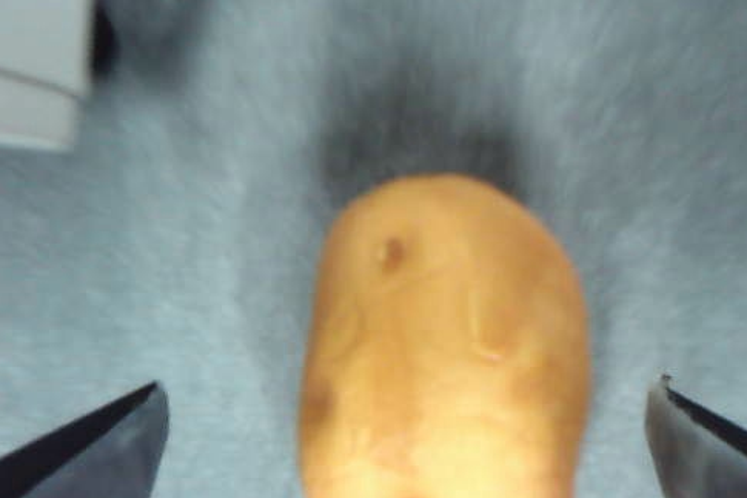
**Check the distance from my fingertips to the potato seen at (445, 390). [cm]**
0.9cm

